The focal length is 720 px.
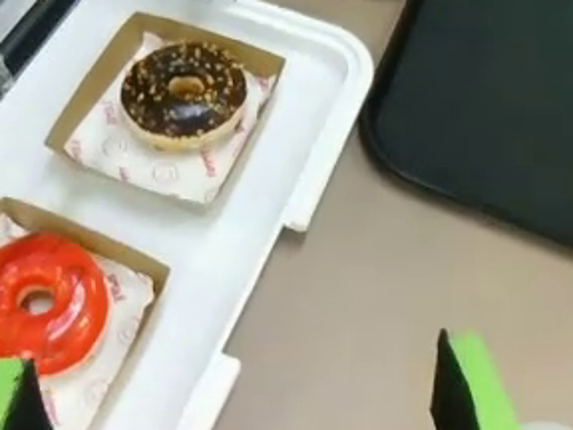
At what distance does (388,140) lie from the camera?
1.780ft

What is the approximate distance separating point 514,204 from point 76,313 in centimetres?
32.2

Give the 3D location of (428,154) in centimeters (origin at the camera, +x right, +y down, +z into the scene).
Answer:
(10.9, -4.5, 54.0)

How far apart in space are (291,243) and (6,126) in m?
0.238

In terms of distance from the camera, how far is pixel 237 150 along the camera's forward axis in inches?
20.62

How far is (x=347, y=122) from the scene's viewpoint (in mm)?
519

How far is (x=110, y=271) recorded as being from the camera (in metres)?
0.457

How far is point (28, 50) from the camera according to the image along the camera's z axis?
315mm

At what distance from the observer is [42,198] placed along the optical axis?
19.50 inches

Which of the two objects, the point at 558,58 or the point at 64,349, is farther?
the point at 558,58

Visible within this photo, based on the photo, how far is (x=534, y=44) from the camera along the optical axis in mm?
606

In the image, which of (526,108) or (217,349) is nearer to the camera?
(217,349)

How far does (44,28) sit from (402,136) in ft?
1.003

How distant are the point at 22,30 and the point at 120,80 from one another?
0.235m

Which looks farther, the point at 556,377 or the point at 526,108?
the point at 526,108

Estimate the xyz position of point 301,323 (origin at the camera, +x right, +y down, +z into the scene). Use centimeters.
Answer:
(1.1, 7.2, 47.1)

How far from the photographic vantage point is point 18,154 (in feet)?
1.680

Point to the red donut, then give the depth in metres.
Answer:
[36, 301], 0.444 metres
